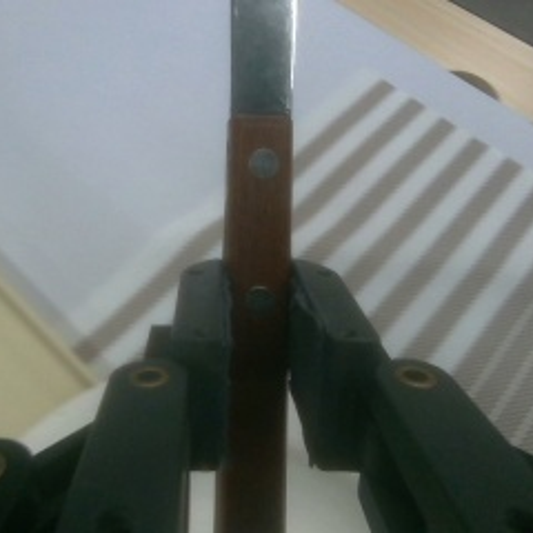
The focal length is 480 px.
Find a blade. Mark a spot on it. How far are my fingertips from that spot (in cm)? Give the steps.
Where the fingertips would meet: at (250, 294), depth ~ 11.2 cm
Blade: at (263, 56), depth ~ 8.5 cm
Forward = object depth - fingertip depth = 8.5 - 11.2 = -2.7 cm
Right of the fingertips ~ 0.0 cm
Down from the fingertips ~ -4.4 cm
Straight-line distance = sqrt(forward**2 + right**2 + down**2) = sqrt((-2.7)**2 + 0.0**2 + (-4.4)**2) = 5.2 cm
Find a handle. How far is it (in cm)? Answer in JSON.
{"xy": [256, 334], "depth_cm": 8.7}
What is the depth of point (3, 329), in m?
0.23
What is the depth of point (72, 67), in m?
0.31
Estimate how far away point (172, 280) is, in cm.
24.7
